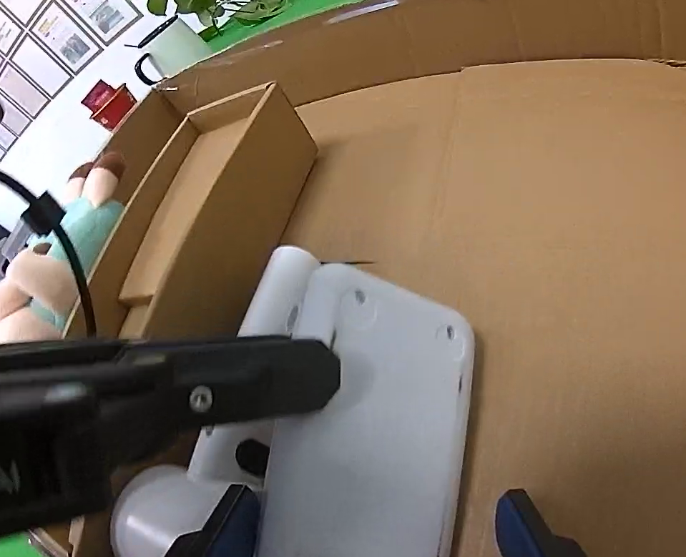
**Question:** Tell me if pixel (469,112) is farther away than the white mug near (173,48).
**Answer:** No.

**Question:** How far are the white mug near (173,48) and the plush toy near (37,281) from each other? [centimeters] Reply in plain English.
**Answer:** 51 cm

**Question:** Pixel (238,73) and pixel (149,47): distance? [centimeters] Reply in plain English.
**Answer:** About 34 cm apart.

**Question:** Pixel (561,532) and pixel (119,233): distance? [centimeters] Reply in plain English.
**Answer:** Roughly 25 cm.

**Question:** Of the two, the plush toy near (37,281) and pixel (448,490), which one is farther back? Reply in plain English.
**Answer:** Looks like the plush toy near (37,281).

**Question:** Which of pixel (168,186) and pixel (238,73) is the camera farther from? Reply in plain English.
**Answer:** I think pixel (238,73).

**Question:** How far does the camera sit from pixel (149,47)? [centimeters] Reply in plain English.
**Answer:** 55 cm, roughly.

